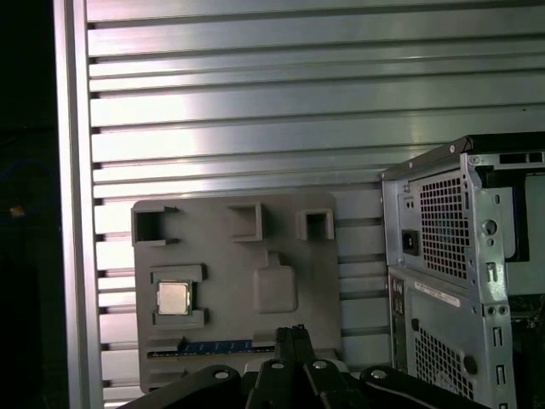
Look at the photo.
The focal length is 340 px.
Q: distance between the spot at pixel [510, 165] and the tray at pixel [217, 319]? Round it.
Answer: 30 centimetres.
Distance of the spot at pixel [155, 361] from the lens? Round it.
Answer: 36 centimetres.
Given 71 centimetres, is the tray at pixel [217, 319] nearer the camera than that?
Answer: Yes.
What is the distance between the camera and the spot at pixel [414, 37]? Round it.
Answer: 38 centimetres.
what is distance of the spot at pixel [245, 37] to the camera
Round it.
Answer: 38 centimetres.
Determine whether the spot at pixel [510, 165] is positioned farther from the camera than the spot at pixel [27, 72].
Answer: No.
